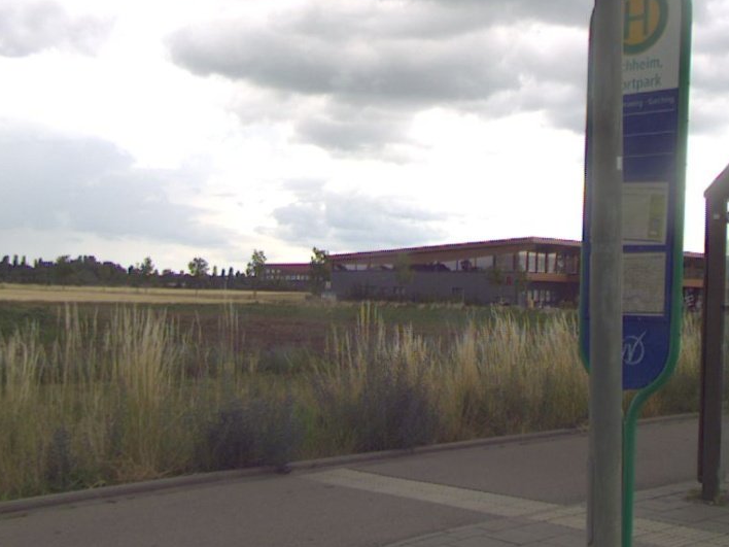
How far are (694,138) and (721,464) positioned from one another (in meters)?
4.52

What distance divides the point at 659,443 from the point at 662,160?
5568 millimetres

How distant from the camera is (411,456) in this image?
8966 millimetres

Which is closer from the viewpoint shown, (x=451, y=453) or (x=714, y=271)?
(x=714, y=271)

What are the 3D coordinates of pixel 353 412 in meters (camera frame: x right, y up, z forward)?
(-0.11, -1.25, 9.48)

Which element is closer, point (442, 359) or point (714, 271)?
point (714, 271)

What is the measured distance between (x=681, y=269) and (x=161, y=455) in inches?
189

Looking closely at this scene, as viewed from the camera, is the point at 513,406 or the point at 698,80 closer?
the point at 698,80

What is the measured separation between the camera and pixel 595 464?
28.0ft

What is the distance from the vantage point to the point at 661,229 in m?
5.00

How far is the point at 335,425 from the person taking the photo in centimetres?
898

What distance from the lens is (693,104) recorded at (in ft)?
16.3

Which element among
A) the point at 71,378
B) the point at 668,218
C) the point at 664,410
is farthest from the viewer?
the point at 664,410

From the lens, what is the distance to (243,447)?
810 cm

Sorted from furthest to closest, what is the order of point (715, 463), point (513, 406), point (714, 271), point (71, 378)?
point (513, 406)
point (715, 463)
point (71, 378)
point (714, 271)

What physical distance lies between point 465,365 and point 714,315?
11.4 feet

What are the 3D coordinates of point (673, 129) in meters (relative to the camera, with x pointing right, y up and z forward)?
(1.48, 0.66, 5.01)

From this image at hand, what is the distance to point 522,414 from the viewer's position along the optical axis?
10.9 m

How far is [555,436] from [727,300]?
12.0 feet

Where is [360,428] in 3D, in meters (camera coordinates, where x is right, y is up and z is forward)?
(-0.04, -1.37, 9.37)

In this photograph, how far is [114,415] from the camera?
7995 mm

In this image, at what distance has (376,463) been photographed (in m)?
8.52

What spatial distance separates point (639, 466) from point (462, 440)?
1.87 m
